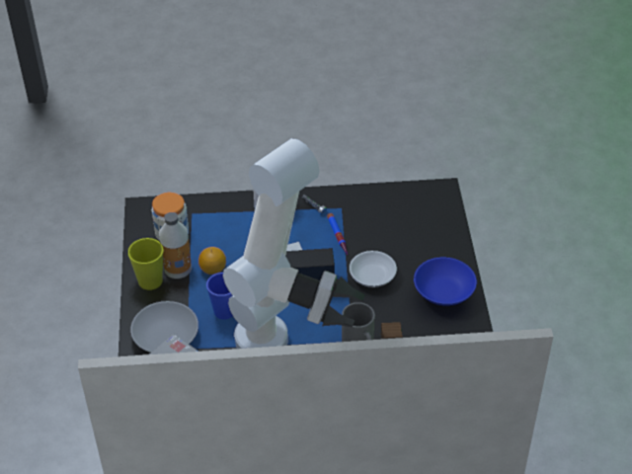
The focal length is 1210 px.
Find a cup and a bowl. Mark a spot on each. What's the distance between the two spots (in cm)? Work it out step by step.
Cup: pixel (219, 296), depth: about 265.5 cm
Bowl: pixel (163, 324), depth: about 271.3 cm
Gap across the image: about 14.6 cm
Depth gap = 271.3 - 265.5 = 5.8 cm
Distance = sqrt(gap across the image^2 + depth gap^2) = sqrt(14.6^2 + 5.8^2) = 15.7 cm
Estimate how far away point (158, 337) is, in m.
2.69
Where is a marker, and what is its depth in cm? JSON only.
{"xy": [337, 231], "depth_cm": 289.3}
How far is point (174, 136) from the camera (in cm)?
408.5
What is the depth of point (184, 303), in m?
2.76
